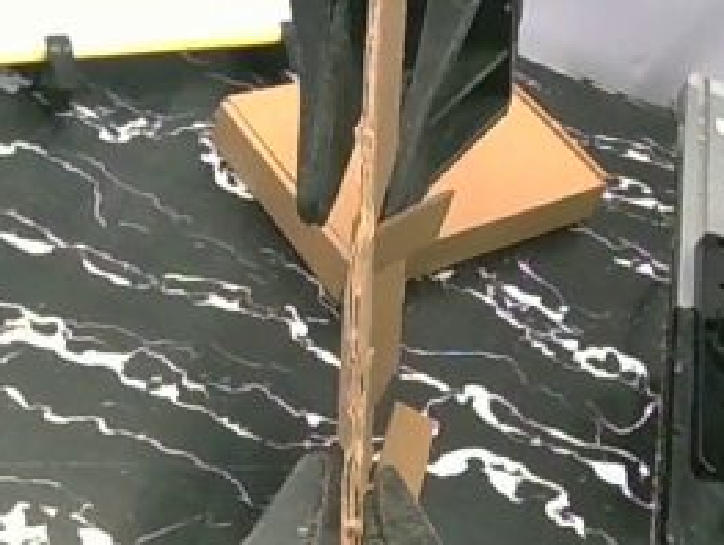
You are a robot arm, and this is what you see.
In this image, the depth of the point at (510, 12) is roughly 375 millimeters.
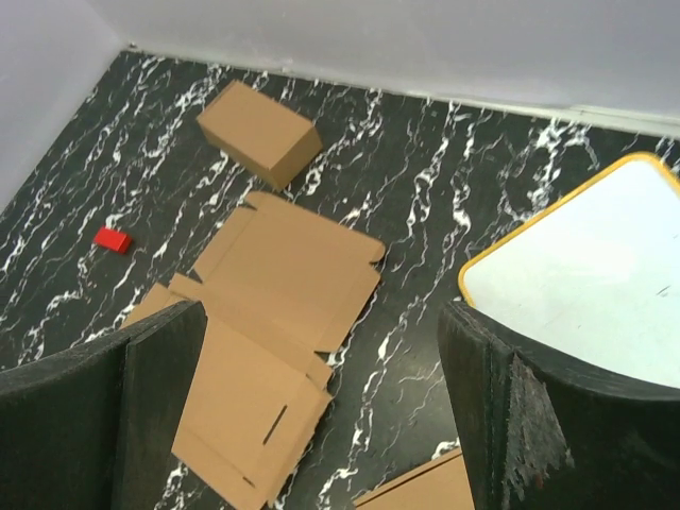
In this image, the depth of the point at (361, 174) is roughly 590 millimeters.
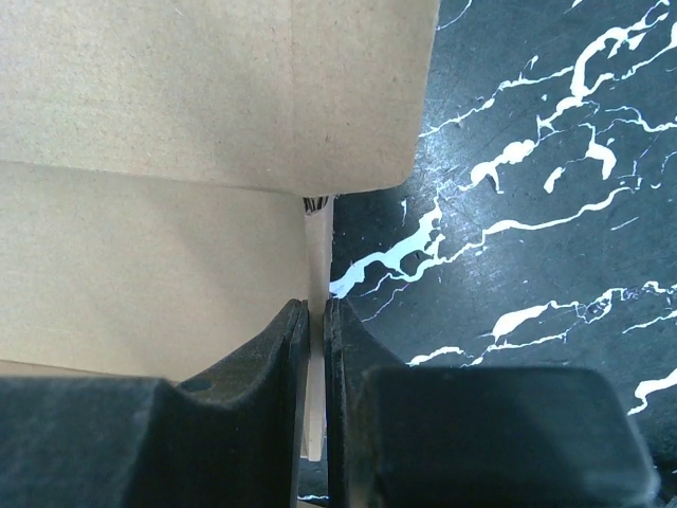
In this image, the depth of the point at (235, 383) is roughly 72 millimeters.
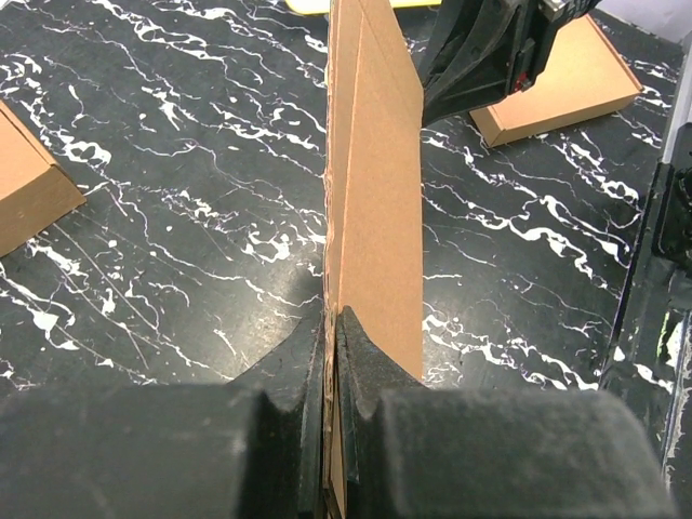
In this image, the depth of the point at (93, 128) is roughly 404 millimeters.
